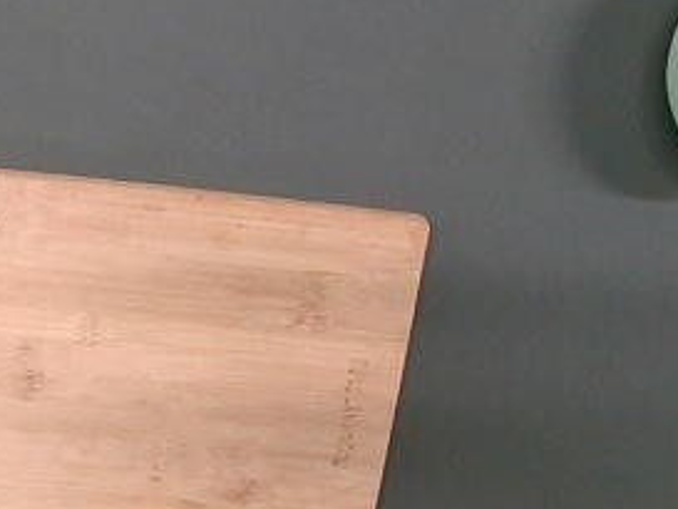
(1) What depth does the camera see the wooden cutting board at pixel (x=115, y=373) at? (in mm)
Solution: 539
